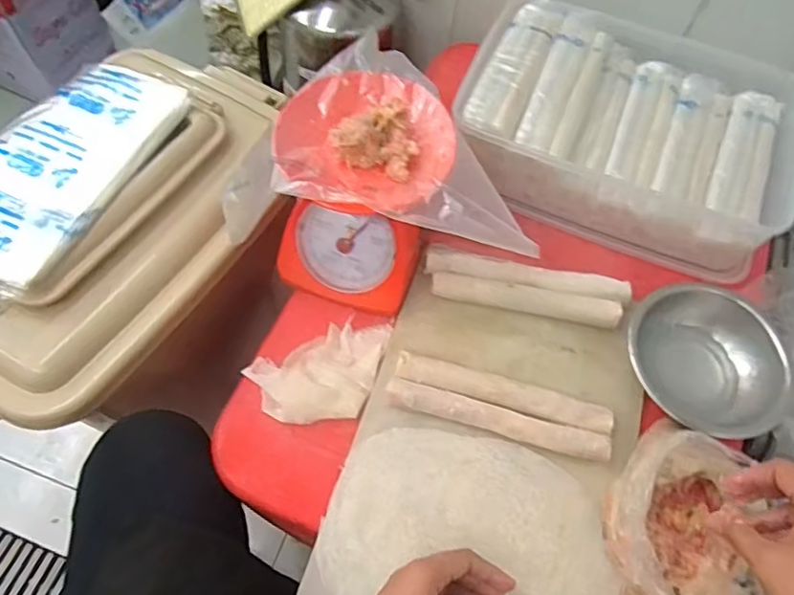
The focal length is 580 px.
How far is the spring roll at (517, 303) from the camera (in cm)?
61.4
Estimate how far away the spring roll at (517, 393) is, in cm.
57.1
